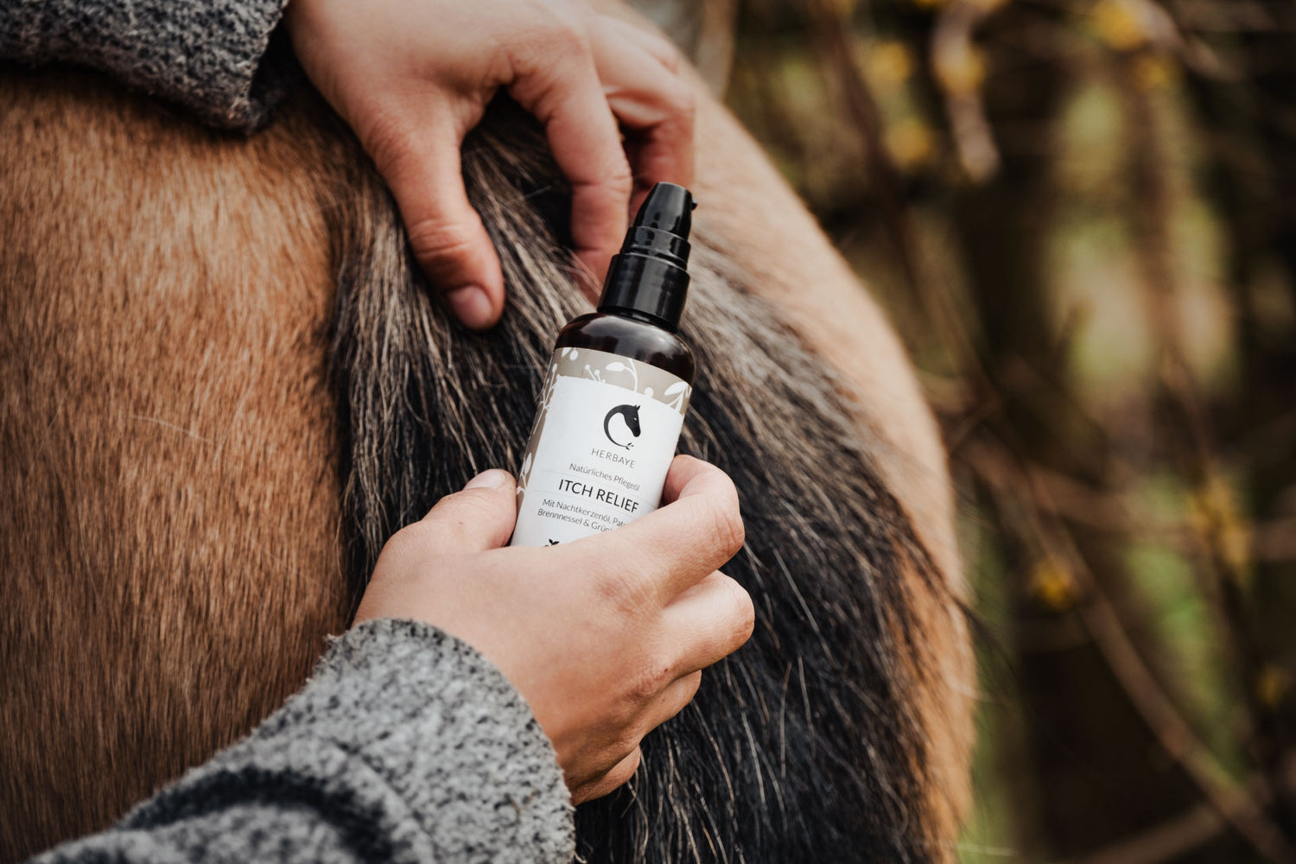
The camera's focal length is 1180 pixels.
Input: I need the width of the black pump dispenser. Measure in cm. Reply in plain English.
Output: In reality, the black pump dispenser is 2.2 cm wide.
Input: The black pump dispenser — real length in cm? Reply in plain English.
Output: The object referred to as the black pump dispenser is roughly 4.4 cm long.
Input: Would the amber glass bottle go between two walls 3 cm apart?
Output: no
